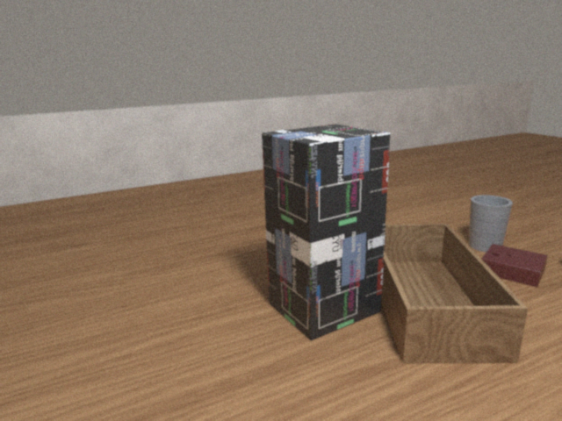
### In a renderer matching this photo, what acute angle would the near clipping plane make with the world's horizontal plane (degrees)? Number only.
71

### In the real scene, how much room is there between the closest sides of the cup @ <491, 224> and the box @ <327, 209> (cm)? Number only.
21.9

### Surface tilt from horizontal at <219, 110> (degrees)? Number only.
90

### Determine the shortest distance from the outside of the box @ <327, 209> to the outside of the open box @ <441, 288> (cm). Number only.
0.4

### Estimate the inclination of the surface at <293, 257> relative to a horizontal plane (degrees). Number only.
90

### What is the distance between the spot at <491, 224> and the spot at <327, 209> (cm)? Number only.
31.4

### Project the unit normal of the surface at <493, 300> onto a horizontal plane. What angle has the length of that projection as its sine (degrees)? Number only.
90

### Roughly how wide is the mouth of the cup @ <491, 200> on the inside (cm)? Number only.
4.4

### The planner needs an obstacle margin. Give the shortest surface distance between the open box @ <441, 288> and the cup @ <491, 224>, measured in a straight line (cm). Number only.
6.7

